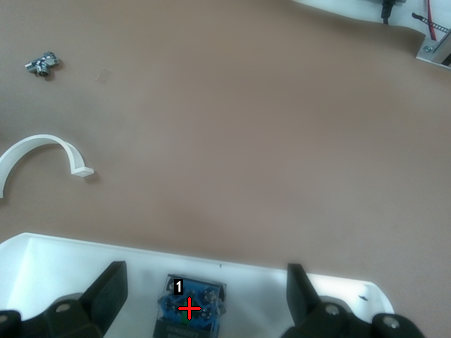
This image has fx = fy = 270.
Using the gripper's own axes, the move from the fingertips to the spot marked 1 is 1 cm left, 2 cm down and 1 cm back.
